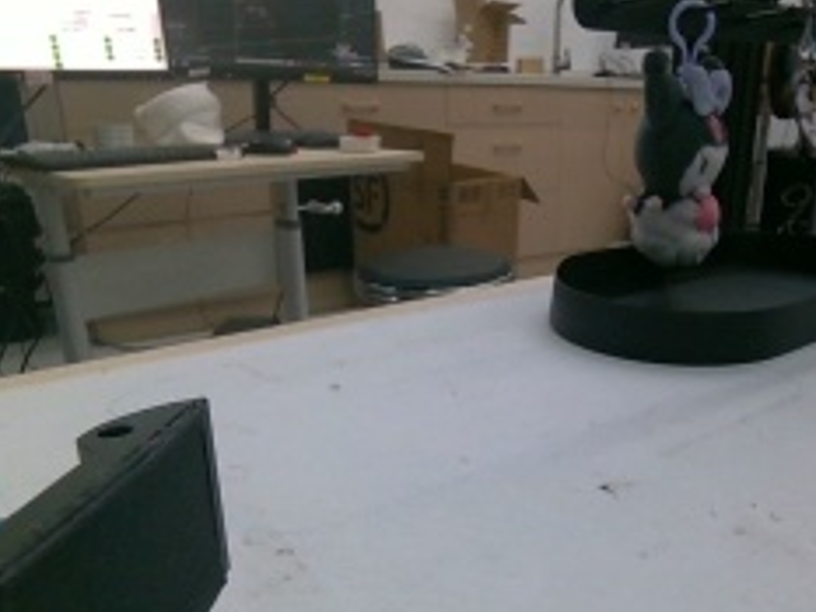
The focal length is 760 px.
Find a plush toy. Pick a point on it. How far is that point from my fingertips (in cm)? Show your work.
Where the fingertips would meet: at (573, 441), depth ≈ 11.4 cm
Plush toy: at (681, 138), depth ≈ 48.9 cm
Forward = object depth - fingertip depth = 48.9 - 11.4 = 37.5 cm
Right of the fingertips ≈ 10.2 cm
Down from the fingertips ≈ -17.1 cm
Total distance = √(forward² + right² + down²) = √(37.5² + 10.2² + (-17.1)²) = 42.5 cm
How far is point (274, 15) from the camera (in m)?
1.79
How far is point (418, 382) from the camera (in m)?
0.38
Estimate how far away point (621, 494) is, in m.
0.28
